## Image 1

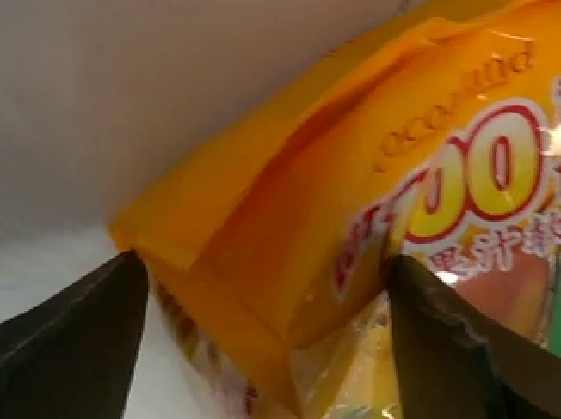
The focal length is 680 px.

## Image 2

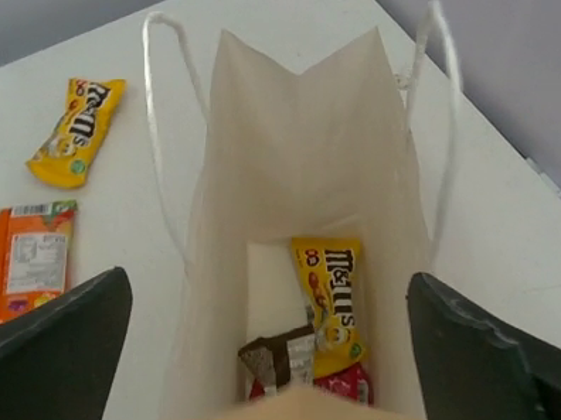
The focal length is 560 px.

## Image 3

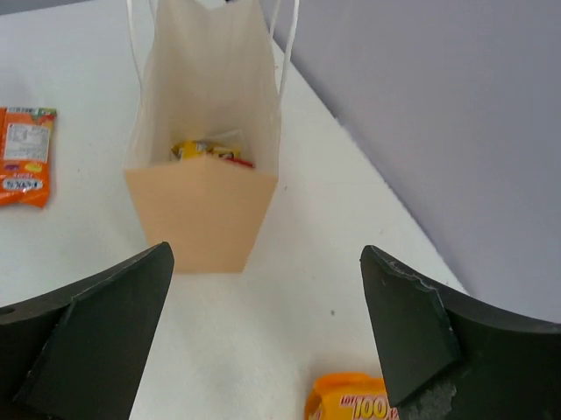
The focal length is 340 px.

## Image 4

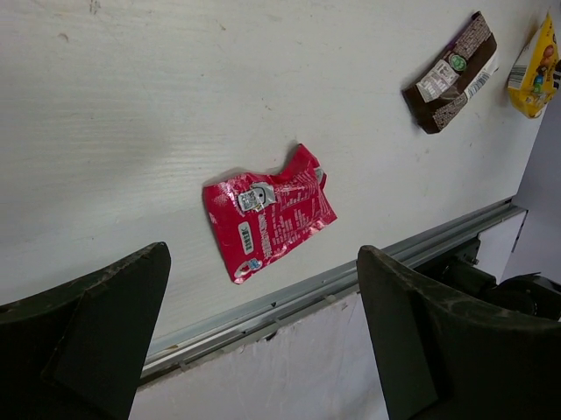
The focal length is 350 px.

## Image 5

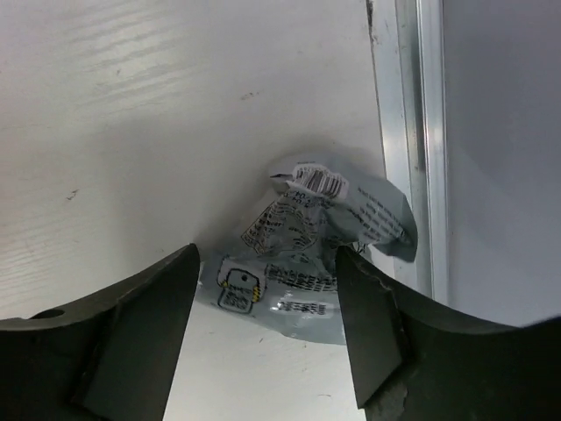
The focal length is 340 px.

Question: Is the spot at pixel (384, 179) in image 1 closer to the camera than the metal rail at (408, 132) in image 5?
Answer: Yes.

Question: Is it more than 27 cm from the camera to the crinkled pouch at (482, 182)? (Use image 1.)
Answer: No.

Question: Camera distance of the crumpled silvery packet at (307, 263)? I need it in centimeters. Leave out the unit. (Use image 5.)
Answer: 13.7

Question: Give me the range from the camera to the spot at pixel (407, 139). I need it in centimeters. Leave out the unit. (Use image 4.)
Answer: 34.0

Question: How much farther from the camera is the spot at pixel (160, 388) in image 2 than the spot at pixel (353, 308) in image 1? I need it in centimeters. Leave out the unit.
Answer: 34.5

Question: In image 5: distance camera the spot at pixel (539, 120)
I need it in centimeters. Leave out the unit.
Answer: 11.7

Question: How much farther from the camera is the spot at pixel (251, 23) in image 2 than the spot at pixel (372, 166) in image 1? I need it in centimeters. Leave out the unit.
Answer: 56.7

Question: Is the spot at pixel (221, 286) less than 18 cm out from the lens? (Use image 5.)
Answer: Yes.

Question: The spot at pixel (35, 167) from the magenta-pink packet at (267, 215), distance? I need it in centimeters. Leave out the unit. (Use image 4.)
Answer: 14.1

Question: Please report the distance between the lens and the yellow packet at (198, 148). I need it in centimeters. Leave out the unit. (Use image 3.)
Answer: 51.8

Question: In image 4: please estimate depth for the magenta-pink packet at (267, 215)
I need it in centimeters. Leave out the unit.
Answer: 24.9

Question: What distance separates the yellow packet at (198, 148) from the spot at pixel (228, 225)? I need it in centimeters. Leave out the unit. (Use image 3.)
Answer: 22.6

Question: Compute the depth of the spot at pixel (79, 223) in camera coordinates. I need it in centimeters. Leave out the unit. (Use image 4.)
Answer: 18.3

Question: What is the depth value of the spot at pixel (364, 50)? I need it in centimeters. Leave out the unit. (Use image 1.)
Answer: 14.0

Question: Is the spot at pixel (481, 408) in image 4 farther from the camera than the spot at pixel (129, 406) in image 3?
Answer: No.

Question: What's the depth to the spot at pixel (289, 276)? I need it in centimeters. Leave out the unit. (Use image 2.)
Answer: 51.9

